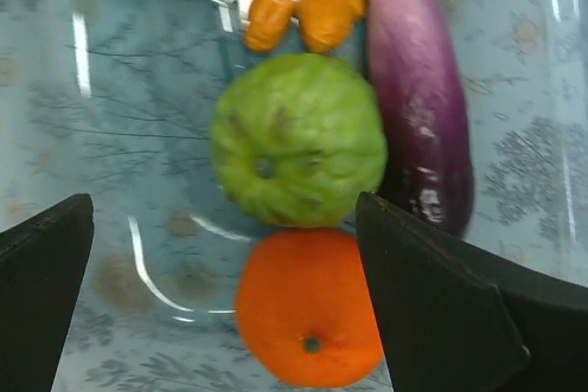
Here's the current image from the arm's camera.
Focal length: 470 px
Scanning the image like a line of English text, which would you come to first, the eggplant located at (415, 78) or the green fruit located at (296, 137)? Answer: The green fruit.
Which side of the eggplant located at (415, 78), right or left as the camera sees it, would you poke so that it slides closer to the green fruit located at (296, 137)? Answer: Right.
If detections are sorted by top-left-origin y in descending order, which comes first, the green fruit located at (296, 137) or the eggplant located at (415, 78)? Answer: The green fruit.
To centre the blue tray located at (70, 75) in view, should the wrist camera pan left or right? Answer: Left.
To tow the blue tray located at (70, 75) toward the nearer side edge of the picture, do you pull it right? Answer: No.
